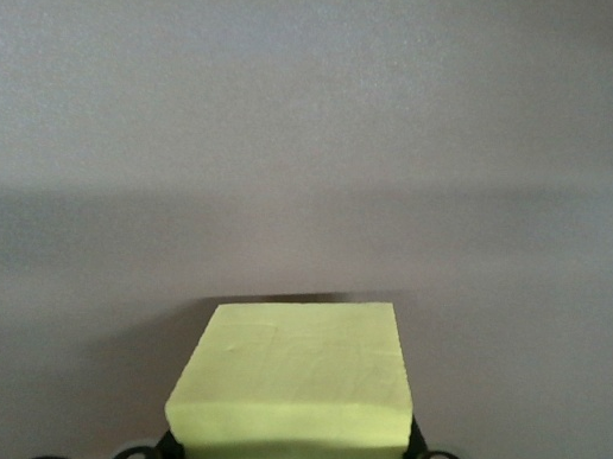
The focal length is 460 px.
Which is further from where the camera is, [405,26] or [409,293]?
[409,293]

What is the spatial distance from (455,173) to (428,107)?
3.0cm

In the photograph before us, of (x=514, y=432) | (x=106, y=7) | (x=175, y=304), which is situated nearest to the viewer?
(x=106, y=7)

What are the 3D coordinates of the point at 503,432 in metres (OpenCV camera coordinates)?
(0.099, 0.102, 0.220)

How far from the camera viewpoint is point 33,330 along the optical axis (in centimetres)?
18.2

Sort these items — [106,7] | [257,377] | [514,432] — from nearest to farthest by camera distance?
[257,377] → [106,7] → [514,432]

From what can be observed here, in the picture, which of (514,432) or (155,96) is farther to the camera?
(514,432)

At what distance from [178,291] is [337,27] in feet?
0.391

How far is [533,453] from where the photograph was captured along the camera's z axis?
22.5 cm

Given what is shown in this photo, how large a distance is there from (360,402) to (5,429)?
6.35 inches

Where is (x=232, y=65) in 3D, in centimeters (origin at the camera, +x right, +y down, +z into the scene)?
(-2.7, -6.0, 17.4)

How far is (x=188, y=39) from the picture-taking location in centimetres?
17.1

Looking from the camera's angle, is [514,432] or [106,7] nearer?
[106,7]

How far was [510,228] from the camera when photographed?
200 mm

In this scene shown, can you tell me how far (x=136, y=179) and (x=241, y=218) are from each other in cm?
4.2

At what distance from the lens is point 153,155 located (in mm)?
176

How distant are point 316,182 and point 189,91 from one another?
0.058 metres

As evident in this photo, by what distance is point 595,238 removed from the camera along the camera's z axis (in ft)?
0.677

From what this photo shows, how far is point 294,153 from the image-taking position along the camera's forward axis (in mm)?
182

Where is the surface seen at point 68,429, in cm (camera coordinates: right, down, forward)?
(-9.9, 8.4, 19.2)

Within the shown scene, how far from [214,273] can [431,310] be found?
96mm

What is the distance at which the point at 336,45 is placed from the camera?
6.98 inches

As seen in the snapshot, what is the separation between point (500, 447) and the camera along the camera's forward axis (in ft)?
0.726
